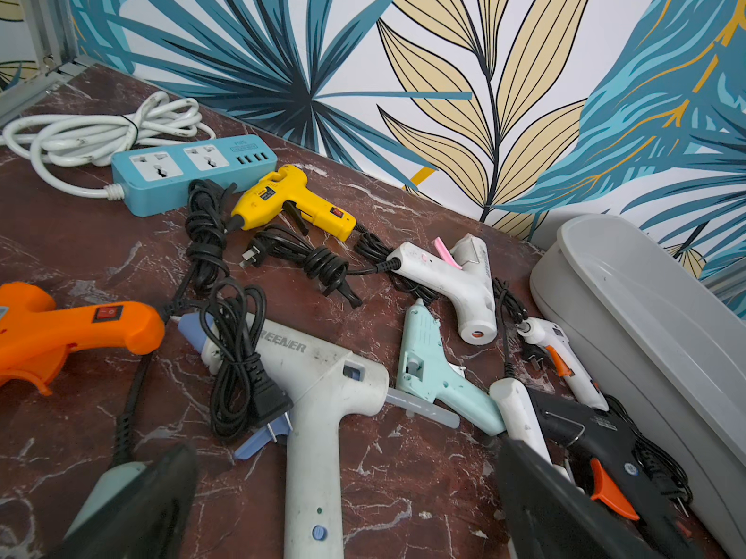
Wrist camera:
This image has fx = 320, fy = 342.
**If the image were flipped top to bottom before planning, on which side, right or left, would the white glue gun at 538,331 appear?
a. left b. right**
b

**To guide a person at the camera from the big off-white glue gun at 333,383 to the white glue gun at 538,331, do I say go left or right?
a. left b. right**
b

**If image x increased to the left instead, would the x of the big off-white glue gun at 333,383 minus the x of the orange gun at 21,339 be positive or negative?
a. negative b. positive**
a

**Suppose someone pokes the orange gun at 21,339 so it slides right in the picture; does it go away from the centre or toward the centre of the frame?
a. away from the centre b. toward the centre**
b

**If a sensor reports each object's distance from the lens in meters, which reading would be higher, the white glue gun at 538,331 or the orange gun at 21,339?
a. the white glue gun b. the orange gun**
a

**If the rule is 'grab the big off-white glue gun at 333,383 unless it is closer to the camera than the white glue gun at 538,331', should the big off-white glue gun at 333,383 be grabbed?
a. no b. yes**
a

